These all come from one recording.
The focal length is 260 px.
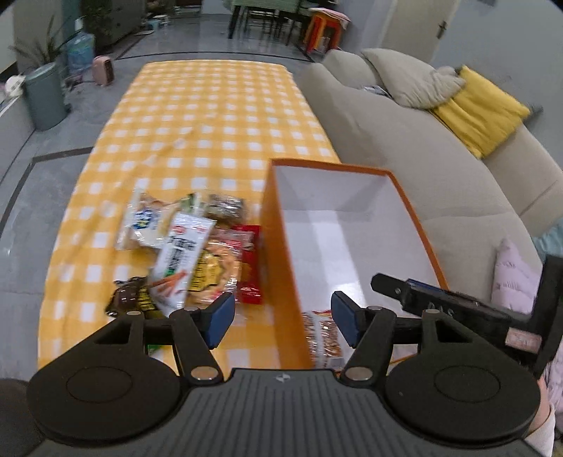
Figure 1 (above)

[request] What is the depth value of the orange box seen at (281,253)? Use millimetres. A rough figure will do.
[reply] 289mm
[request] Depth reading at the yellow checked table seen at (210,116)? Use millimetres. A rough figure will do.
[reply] 592mm
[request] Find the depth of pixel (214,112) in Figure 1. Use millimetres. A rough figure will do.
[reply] 608mm
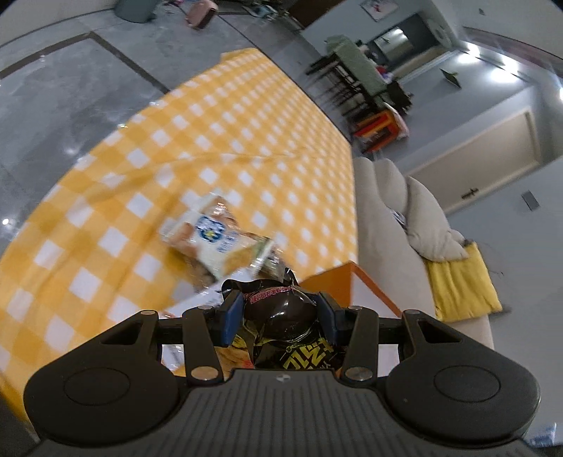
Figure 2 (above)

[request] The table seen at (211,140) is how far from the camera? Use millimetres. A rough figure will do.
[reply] 431mm
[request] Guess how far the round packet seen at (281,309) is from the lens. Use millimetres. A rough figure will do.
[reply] 130mm
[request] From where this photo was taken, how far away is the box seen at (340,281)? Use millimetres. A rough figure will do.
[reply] 361mm
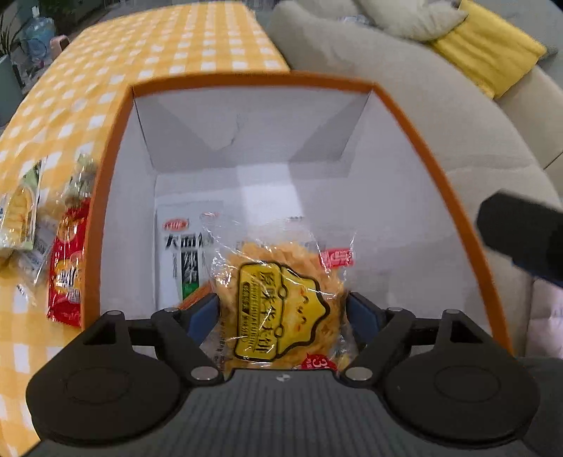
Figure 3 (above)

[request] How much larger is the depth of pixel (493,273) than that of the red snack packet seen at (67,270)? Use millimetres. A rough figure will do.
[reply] 129mm
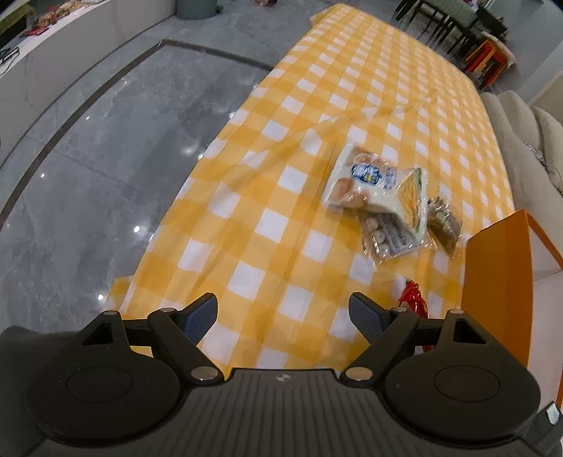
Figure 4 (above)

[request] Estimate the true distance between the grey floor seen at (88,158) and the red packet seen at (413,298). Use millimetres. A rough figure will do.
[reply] 917mm
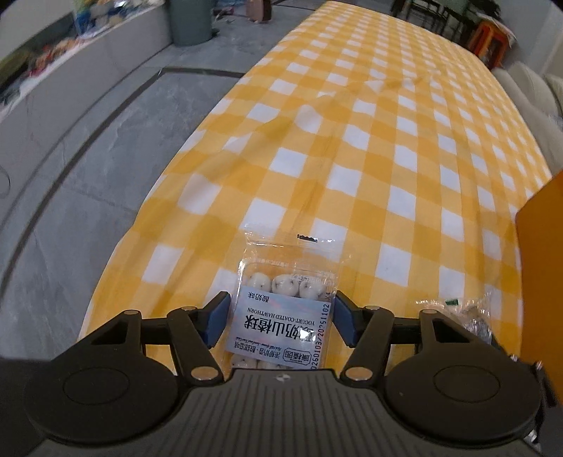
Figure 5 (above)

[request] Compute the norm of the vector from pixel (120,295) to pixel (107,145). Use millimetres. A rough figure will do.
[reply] 884mm
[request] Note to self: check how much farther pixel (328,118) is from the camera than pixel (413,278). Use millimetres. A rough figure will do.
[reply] 73mm
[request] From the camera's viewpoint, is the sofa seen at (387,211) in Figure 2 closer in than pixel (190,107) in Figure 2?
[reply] no
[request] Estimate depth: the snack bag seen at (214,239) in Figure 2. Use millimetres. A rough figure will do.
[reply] 299mm
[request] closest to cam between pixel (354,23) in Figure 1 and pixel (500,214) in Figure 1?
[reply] pixel (500,214) in Figure 1
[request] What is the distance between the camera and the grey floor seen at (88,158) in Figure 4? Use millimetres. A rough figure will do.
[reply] 643mm
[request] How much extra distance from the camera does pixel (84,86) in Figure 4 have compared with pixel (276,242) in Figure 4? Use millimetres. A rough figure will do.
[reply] 485mm
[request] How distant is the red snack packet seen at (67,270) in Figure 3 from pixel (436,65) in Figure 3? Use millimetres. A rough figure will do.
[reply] 937mm
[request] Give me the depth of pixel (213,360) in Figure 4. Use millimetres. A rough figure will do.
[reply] 197mm
